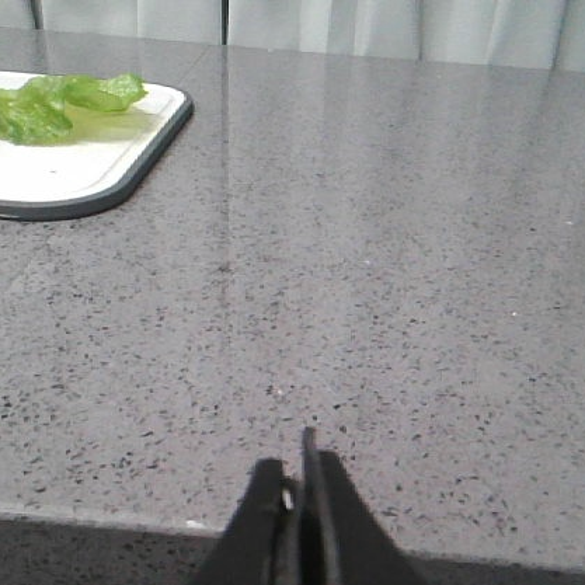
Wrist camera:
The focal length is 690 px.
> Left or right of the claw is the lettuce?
Horizontally, the lettuce is offset from the gripper to the left.
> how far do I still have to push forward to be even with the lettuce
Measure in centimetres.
Projected onto the approach axis, the distance from the fingertips to the lettuce comes to 33.8 centimeters.
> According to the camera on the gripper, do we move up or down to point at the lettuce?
Judging by the wrist camera, the tool tip reaches alignment with the lettuce by moving up.
